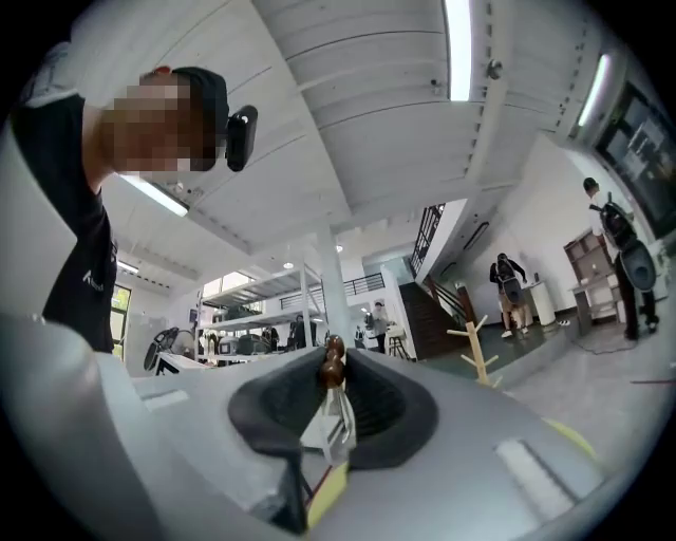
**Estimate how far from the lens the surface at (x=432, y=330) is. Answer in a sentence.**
The distance between the lens and the surface at (x=432, y=330) is 13.2 ft.

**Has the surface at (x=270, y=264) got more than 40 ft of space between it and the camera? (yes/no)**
no

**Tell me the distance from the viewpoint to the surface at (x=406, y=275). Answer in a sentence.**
The surface at (x=406, y=275) lies at roughly 27.2 ft from the camera.

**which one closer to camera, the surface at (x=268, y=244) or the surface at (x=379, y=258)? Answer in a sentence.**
Between the surface at (x=268, y=244) and the surface at (x=379, y=258), the one closer to the camera is the surface at (x=268, y=244).

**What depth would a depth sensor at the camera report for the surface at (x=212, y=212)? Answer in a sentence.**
Measured from the camera, the surface at (x=212, y=212) is 6.6 ft away.

